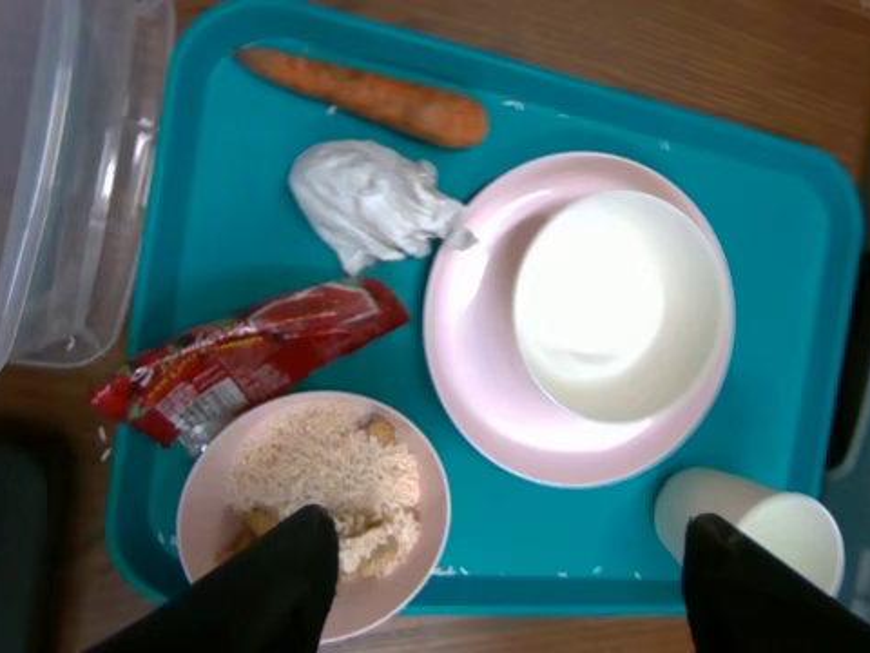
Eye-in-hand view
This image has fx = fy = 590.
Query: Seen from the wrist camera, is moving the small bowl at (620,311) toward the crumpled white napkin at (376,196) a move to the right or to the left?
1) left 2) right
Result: 1)
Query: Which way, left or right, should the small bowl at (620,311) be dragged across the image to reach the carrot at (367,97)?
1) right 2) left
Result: 2)
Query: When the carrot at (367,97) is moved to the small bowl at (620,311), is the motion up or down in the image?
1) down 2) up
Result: 1)
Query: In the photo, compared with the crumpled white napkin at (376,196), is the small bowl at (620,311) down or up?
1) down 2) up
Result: 1)
